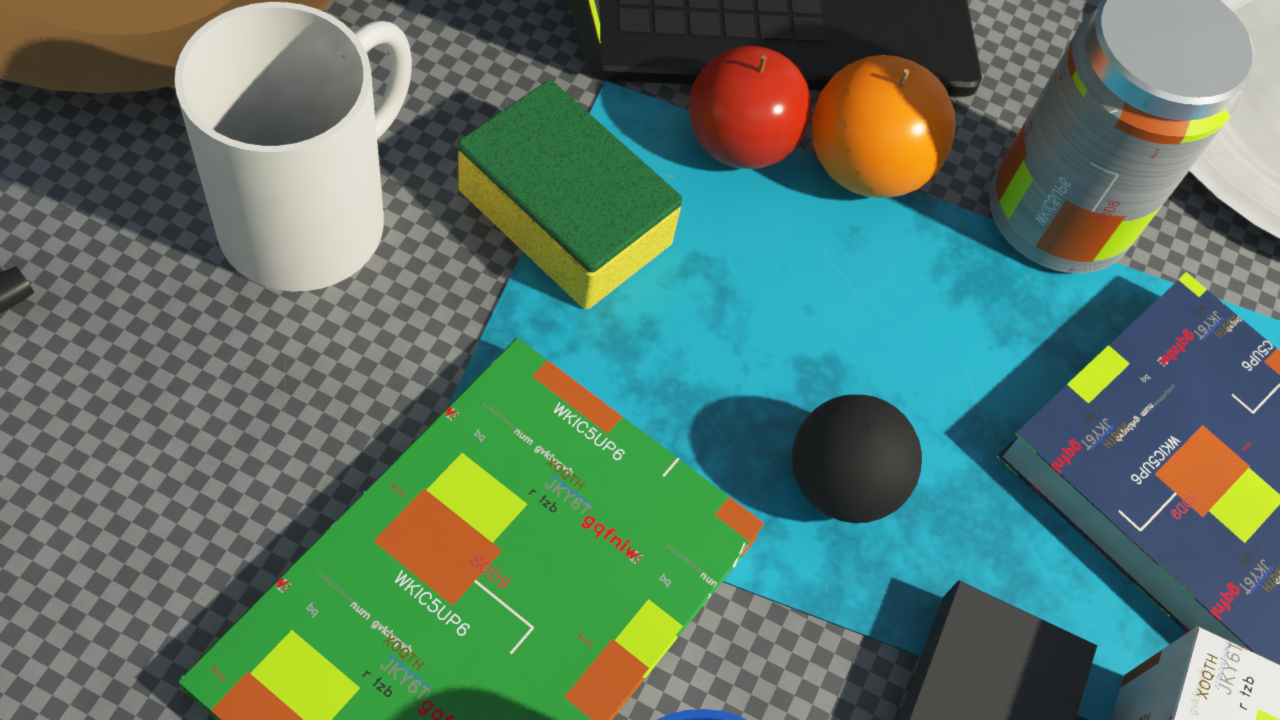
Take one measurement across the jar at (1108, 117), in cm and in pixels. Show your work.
True size ~ 7.5 cm
Endpoints: (1052, 74), (1184, 175)
Apparent size = sqrt((1184 - 1052)**2 + (175 - 74)**2) = 166 px
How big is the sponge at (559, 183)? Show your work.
True size ~ 10.1 cm
Endpoints: (491, 118), (645, 264)
Apparent size = sqrt((645 - 491)**2 + (264 - 118)**2) = 212 px
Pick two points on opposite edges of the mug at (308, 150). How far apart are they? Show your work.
True size ~ 8.4 cm
Endpoints: (186, 128), (378, 163)
Apparent size = sqrt((378 - 186)**2 + (163 - 128)**2) = 195 px
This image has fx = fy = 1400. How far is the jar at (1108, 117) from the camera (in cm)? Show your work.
Distance = focal length * true size / apparent size = 1400 * 7.5 / 166 = 63.3 cm
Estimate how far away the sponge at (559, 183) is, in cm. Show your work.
Distance = focal length * true size / apparent size = 1400 * 10.1 / 212 = 66.7 cm
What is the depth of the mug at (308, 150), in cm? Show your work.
Distance = focal length * true size / apparent size = 1400 * 8.4 / 195 = 60.3 cm
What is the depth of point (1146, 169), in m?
0.63
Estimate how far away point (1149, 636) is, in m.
0.62
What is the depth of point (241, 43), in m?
0.61
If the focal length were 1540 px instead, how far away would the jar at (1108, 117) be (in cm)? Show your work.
Distance = focal length * true size / apparent size = 1540 * 7.5 / 166 = 69.6 cm
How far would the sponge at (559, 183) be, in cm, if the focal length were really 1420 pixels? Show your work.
Distance = focal length * true size / apparent size = 1420 * 10.1 / 212 = 67.7 cm
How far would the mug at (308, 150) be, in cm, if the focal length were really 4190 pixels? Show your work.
Distance = focal length * true size / apparent size = 4190 * 8.4 / 195 = 180.5 cm
